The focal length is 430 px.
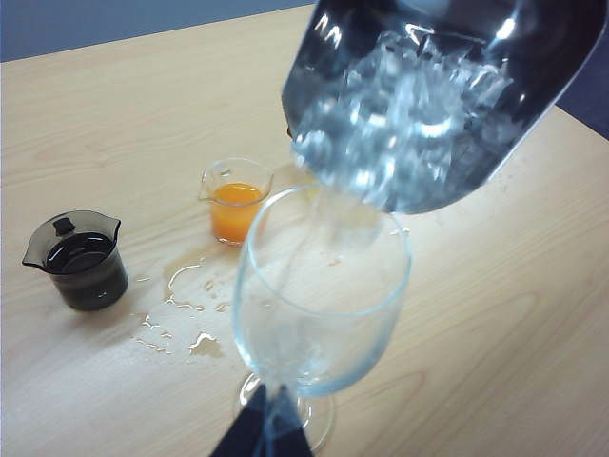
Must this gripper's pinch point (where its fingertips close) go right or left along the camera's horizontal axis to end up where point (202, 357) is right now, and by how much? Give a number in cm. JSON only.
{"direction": "left", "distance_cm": 7.6}

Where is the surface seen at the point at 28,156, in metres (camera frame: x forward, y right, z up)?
(0.446, -0.293, 0.075)

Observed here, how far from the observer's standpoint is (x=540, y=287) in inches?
16.63

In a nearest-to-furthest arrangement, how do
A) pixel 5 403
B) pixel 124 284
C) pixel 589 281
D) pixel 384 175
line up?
pixel 384 175, pixel 5 403, pixel 124 284, pixel 589 281

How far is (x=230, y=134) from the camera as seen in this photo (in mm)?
509

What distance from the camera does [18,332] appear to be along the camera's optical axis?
33.0 centimetres

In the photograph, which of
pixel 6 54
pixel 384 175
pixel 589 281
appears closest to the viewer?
pixel 384 175

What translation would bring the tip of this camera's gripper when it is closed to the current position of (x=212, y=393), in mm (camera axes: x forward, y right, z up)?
(225, -64, -83)

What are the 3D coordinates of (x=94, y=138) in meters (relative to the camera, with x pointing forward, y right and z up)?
(0.475, -0.238, 0.100)

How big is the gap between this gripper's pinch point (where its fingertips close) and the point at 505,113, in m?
0.148

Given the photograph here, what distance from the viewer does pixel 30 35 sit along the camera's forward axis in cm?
54.8

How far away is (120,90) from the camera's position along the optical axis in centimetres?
53.4

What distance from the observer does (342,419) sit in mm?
320

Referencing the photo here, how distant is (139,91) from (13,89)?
0.142 metres

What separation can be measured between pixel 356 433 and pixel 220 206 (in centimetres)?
20.9

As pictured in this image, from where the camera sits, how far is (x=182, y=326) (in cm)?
35.0

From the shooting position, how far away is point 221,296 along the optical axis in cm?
37.2

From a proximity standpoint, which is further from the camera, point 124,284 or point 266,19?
point 266,19

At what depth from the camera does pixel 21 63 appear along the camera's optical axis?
543 mm

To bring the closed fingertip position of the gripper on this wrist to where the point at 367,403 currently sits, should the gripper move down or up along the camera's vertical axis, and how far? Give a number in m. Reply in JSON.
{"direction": "down", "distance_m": 0.094}

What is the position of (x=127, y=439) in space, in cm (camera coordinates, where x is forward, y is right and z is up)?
(29.4, -12.5, -14.2)

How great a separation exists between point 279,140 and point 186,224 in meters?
0.162

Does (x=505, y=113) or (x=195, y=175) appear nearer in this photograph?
(x=505, y=113)

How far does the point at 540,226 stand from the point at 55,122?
54.9cm

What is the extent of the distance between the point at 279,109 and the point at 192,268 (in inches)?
10.12

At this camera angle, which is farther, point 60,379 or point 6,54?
point 6,54

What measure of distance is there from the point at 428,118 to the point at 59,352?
1.020 feet
